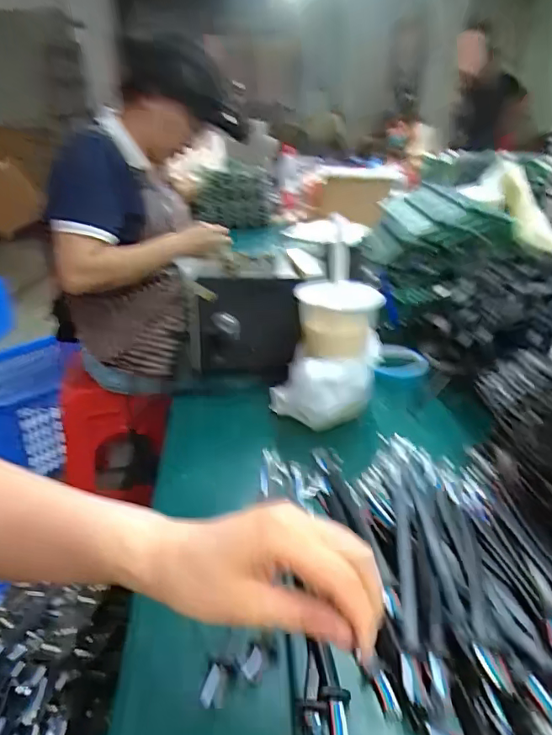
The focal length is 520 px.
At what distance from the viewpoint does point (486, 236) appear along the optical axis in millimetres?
802

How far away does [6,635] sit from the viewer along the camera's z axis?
711 millimetres

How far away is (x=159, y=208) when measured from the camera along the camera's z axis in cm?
109.6

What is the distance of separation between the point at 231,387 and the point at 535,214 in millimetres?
818

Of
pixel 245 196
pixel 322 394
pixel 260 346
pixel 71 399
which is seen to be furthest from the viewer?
pixel 245 196

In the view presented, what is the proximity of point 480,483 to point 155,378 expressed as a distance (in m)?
0.79

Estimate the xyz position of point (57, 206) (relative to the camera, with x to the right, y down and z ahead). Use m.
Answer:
(-0.497, -0.367, 1.185)

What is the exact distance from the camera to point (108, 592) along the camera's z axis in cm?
75.3

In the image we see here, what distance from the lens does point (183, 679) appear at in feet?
1.03

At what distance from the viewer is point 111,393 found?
120.3 cm

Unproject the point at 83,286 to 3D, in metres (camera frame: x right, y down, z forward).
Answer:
(-0.362, -0.153, 0.979)

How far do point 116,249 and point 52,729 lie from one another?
73.0 cm

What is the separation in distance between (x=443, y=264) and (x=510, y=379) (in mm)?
329

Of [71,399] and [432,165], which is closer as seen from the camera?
[71,399]

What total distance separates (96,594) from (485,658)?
2.011 feet

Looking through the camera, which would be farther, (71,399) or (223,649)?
(71,399)

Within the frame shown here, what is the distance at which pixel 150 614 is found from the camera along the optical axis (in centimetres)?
33.3

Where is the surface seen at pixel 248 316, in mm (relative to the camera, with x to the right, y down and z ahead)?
(-35, -64, 658)

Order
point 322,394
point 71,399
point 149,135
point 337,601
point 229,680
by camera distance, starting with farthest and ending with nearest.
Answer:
point 71,399 > point 149,135 > point 322,394 > point 229,680 > point 337,601

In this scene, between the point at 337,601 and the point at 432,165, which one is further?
the point at 432,165

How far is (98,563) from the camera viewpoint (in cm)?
28.7

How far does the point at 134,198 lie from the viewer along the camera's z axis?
957mm

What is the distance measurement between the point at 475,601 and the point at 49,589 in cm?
65.7
